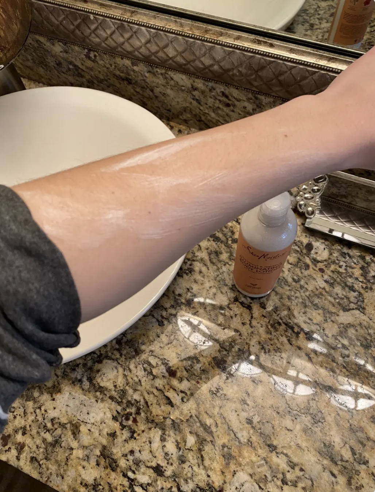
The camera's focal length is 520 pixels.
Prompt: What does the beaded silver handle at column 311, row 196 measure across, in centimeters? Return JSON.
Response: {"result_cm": 3.5}

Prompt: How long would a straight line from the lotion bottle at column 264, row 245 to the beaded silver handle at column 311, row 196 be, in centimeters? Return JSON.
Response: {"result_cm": 17.8}

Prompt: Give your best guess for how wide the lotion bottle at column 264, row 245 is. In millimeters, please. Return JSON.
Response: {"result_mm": 61}

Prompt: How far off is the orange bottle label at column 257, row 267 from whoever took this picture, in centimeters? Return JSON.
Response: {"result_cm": 63.0}

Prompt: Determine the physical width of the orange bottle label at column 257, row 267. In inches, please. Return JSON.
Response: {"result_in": 2.6}

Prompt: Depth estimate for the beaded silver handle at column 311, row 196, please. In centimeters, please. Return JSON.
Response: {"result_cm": 74.1}

